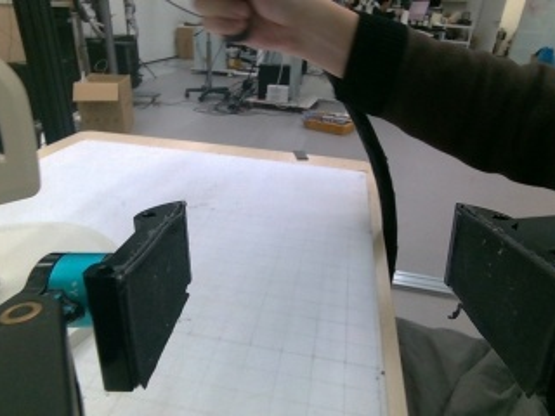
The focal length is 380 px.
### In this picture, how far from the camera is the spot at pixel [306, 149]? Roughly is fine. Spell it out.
Two hundred sixty-six centimetres

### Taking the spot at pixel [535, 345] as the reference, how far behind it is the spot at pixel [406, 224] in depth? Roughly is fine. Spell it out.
One hundred eighty-four centimetres

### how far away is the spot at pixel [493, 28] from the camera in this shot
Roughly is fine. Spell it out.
Four hundred seventy-three centimetres

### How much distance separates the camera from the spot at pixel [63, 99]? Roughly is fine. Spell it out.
One hundred thirty-three centimetres

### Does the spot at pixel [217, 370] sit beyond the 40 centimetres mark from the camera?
No

